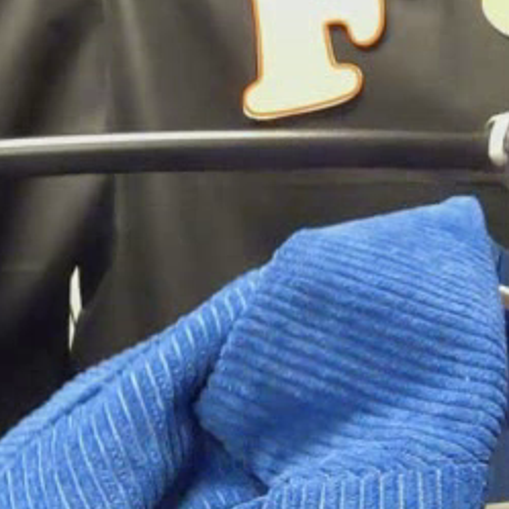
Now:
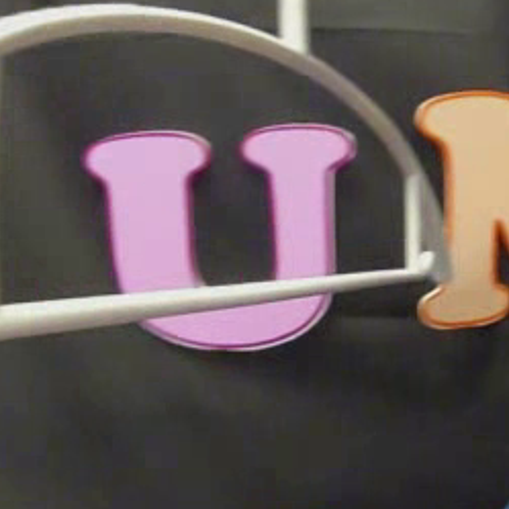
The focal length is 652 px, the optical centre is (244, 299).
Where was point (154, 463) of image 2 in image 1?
out of view
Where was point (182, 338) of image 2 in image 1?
hidden
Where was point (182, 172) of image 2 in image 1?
hidden
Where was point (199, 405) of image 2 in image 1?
out of view
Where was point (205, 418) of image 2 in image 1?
out of view
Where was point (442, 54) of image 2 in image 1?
out of view
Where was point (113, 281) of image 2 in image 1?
hidden
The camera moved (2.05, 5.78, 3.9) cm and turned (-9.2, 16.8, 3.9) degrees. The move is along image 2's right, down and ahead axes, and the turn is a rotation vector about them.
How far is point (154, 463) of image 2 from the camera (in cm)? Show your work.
Same point in image 1: out of view, so can't triangulate
Depth ≈ 75.4 cm
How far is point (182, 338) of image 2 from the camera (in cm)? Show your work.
Same point in image 1: hidden, so can't triangulate
Depth ≈ 73.3 cm
